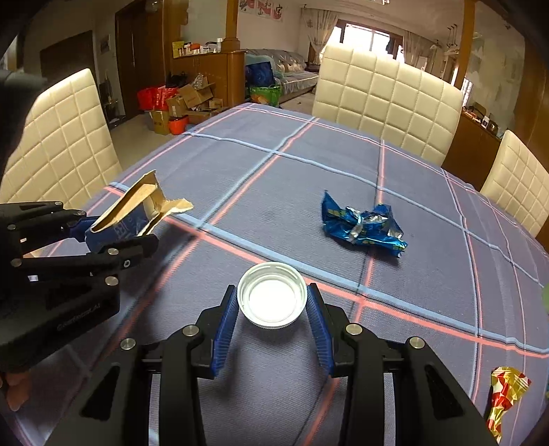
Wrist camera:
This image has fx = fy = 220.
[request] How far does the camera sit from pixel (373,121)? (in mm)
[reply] 488 mm
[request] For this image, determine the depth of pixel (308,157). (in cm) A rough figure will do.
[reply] 30 cm
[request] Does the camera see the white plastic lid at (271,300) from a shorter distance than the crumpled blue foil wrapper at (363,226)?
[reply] Yep
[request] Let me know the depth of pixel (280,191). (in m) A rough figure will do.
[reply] 0.24 m
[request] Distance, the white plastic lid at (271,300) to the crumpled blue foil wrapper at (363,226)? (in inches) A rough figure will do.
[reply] 4 in
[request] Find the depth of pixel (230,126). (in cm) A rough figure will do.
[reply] 37 cm
